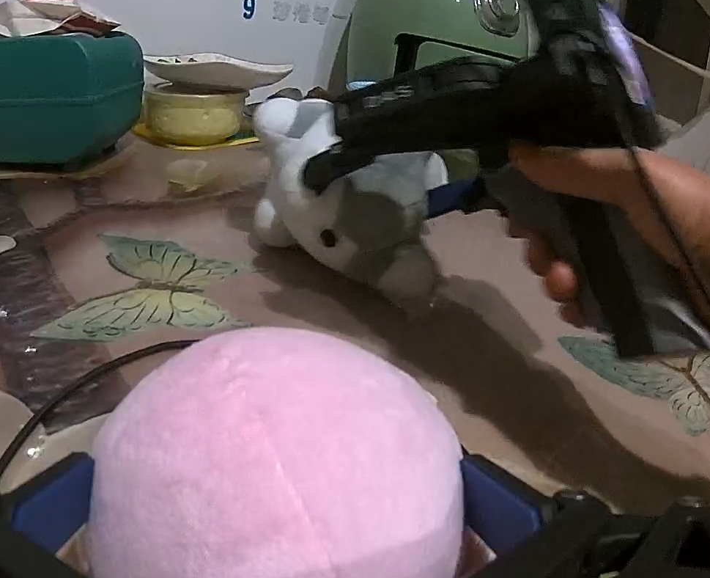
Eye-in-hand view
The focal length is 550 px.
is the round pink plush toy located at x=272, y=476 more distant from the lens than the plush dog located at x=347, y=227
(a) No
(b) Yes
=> (a)
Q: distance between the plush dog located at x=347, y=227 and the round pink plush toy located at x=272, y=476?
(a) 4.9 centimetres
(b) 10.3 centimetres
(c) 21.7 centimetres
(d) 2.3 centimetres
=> (c)
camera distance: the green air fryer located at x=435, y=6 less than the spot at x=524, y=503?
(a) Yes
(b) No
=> (b)
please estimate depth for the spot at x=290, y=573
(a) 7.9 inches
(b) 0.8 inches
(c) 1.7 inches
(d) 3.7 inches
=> (d)
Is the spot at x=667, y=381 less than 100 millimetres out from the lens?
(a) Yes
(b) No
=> (b)
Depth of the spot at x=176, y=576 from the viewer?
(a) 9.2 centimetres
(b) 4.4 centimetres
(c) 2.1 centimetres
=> (a)
